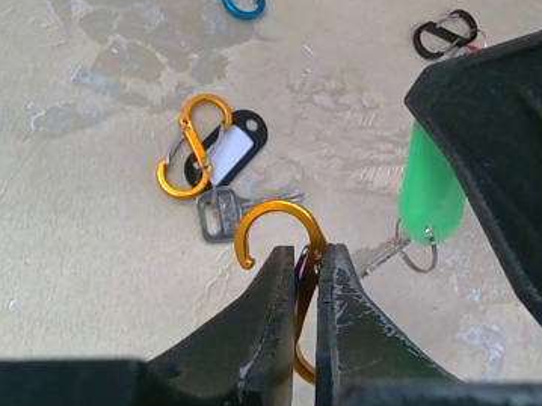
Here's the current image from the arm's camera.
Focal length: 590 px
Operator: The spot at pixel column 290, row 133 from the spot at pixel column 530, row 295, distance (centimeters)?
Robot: 20.5 cm.
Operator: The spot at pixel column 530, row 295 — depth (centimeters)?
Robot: 9.6 cm.
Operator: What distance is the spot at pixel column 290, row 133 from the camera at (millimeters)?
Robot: 292 mm.
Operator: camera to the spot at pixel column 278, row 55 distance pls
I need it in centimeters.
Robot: 29.9 cm.
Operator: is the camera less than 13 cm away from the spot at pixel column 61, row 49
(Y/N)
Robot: N.
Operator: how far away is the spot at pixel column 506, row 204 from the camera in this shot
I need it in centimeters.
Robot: 11.8 cm.
